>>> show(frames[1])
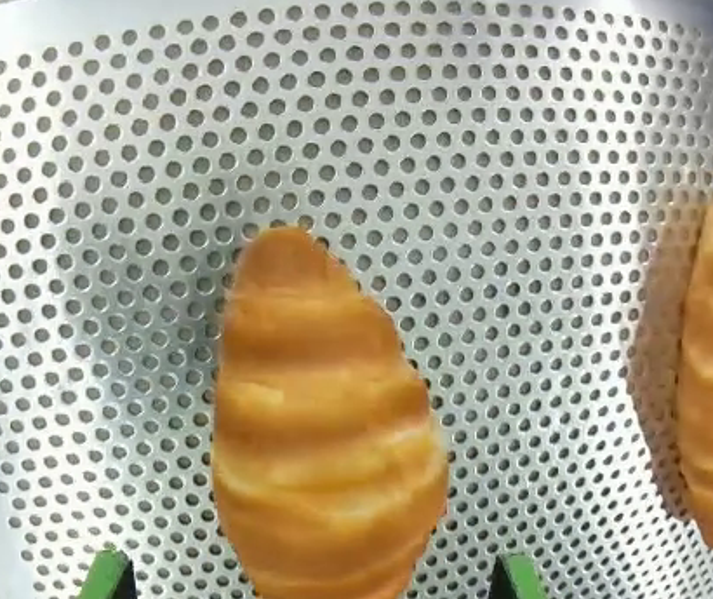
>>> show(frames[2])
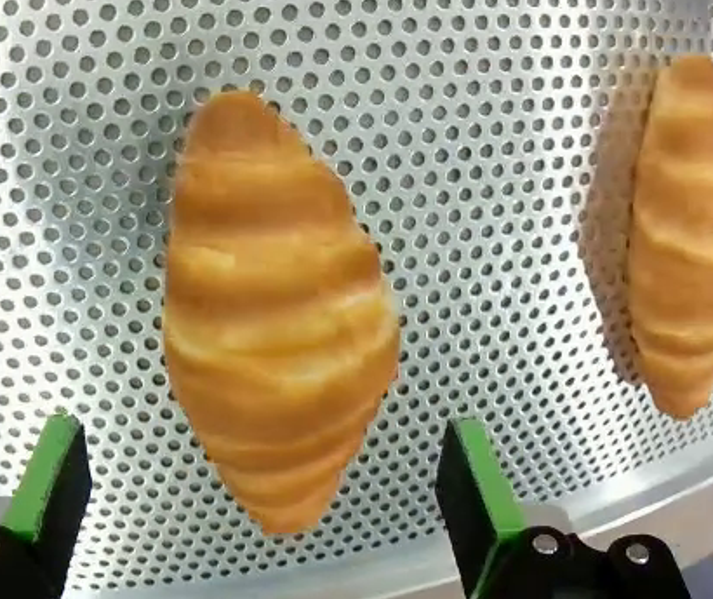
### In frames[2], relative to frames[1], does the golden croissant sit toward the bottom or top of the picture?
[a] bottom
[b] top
[b] top

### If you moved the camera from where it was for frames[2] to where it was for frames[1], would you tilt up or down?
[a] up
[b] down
[a] up

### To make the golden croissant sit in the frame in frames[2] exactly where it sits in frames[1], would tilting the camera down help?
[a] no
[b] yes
[a] no

